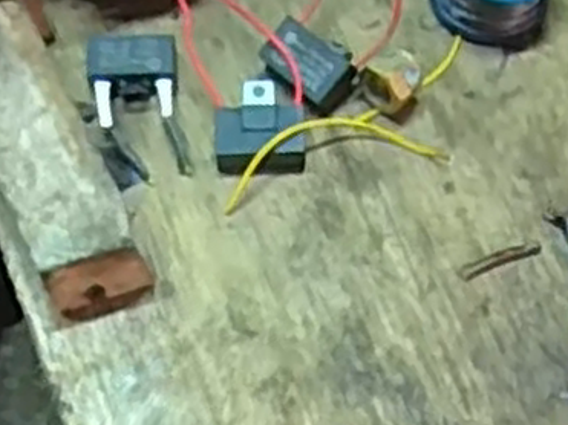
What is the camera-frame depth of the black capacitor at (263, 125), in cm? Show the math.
Edge pixels: (263, 78), (263, 172)
Physical size parallel to the image plane ≈ 3.9 cm
Size in the image = 172 - 78 = 94 px
Focal length ≈ 1100 px
Distance = focal length × physical size / size in the image = 1100 × 3.9 / 94 = 45.6 cm
